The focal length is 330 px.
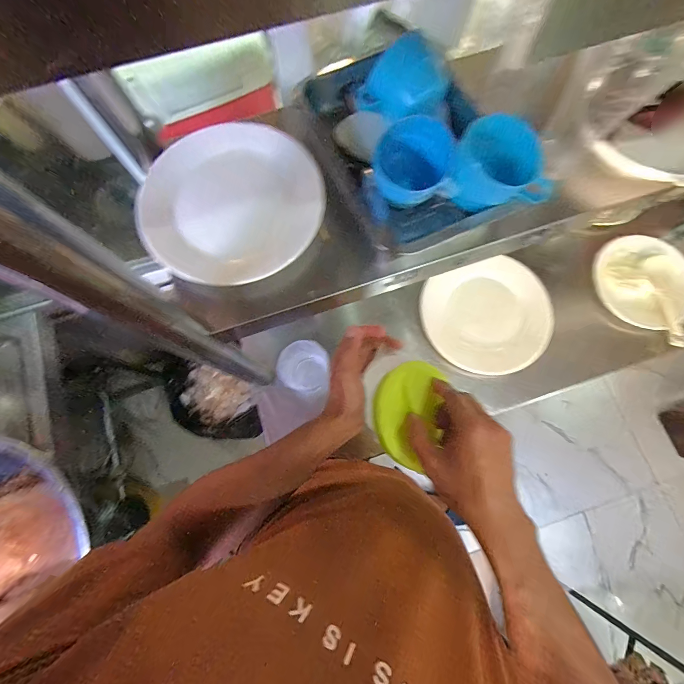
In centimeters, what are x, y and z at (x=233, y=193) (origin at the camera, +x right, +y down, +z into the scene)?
(-12.5, -17.1, 37.8)

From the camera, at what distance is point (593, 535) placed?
1338mm

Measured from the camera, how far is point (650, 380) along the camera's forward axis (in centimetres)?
150.6

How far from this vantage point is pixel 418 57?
0.348 metres

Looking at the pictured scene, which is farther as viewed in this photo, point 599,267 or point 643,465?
point 643,465

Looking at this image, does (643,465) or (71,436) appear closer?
(71,436)

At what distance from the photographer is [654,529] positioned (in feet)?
4.153

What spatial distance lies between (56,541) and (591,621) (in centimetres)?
171.2

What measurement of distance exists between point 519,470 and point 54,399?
1.570 metres

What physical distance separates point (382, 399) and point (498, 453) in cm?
13.0

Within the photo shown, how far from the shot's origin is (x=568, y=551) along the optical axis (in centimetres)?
133.2

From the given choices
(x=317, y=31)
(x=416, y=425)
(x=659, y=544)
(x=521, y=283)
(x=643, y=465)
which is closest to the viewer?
(x=416, y=425)

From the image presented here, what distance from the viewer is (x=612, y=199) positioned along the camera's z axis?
0.385m

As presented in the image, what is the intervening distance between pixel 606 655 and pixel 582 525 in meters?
0.410

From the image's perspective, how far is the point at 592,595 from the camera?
132.1cm

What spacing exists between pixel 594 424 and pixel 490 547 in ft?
4.876

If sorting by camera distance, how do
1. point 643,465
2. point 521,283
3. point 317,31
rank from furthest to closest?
1. point 643,465
2. point 521,283
3. point 317,31

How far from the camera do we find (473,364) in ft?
2.146

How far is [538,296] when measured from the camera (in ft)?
2.156

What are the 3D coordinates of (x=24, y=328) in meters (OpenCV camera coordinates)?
(-0.675, -0.029, 0.698)

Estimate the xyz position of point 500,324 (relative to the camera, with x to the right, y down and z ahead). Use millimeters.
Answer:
(320, -35, 665)

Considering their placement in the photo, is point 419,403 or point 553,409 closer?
point 419,403

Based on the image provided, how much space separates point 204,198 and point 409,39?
273mm
